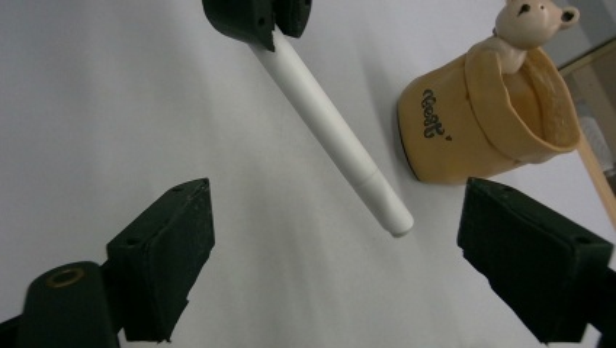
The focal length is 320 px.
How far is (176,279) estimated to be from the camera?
74mm

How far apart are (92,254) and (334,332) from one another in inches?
4.59

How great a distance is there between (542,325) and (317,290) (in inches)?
4.28

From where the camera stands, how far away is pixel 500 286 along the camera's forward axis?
0.259 ft

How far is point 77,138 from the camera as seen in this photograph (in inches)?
5.42

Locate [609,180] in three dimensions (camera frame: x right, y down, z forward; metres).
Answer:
(1.547, 0.029, 1.600)

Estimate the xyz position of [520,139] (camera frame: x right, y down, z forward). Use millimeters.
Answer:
(108, -18, 157)

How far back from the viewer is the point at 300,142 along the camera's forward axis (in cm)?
18.8

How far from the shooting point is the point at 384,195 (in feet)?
0.40

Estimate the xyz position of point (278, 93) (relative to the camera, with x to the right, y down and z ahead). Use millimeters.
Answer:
(-17, -50, 193)

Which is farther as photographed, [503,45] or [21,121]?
[503,45]

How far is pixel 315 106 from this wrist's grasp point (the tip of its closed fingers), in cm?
3.4

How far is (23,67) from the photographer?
13.8 cm

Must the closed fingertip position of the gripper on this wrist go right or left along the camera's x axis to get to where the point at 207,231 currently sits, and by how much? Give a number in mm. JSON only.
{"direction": "left", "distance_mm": 38}

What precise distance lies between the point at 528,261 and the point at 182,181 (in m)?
0.14

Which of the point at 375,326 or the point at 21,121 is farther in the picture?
the point at 375,326

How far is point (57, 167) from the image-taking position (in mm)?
131

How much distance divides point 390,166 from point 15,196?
193 mm

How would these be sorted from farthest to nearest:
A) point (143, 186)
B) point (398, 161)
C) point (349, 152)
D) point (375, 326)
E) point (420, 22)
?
1. point (420, 22)
2. point (398, 161)
3. point (375, 326)
4. point (143, 186)
5. point (349, 152)

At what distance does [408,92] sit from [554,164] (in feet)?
0.66

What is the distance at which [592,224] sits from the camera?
304mm

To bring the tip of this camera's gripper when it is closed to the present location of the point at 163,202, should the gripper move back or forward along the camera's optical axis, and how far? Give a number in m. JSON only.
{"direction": "back", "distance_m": 0.031}

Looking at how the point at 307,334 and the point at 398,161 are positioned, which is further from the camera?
the point at 398,161

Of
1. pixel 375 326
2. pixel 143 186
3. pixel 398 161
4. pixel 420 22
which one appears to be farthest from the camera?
pixel 420 22

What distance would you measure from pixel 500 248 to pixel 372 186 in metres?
0.05

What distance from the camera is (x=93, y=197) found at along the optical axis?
133 millimetres

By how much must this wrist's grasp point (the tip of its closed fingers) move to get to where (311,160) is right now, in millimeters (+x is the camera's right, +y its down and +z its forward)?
(-6, -17, 75)
